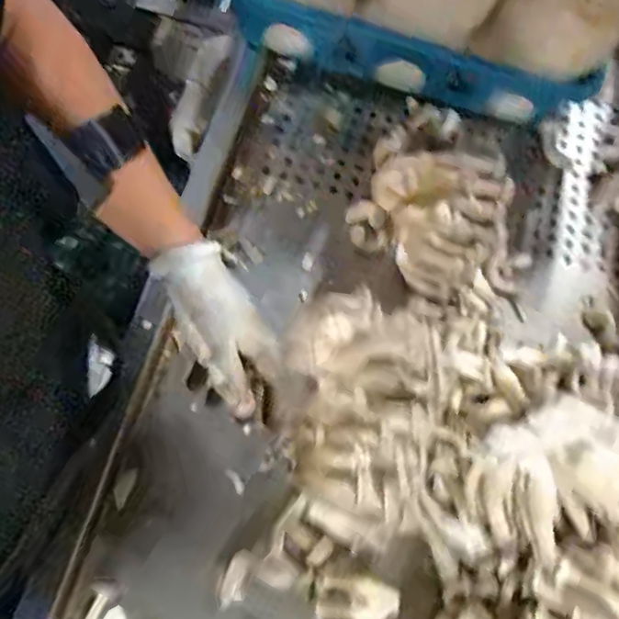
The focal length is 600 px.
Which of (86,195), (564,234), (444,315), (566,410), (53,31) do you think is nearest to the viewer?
(53,31)

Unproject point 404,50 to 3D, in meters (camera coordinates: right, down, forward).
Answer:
(0.110, -0.299, 0.688)

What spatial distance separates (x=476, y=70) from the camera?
0.689 m

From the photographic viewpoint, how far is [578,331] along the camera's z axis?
0.671 meters

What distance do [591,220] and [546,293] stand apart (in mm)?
123

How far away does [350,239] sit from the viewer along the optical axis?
2.197 feet

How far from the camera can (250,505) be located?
1.847ft

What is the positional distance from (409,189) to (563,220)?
0.258 metres

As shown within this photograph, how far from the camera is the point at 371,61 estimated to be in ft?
2.340

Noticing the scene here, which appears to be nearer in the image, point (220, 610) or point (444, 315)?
point (220, 610)

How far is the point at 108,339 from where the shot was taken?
527 millimetres

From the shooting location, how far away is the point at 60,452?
501 mm

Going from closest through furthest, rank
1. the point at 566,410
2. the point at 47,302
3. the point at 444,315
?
the point at 47,302 < the point at 566,410 < the point at 444,315

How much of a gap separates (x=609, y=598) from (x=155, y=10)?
1.480m

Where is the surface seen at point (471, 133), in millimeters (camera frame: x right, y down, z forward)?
(201, -218, 736)

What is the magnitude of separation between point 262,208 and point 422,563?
1.324 feet

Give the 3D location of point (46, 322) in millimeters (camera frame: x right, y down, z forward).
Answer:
(-224, 11, 506)

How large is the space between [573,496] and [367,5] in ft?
1.776

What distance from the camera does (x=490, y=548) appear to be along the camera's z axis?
0.533m

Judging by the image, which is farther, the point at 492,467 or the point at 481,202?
the point at 481,202

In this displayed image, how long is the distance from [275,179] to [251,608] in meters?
0.449

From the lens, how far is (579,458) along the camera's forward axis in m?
0.461

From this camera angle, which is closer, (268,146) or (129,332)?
(129,332)
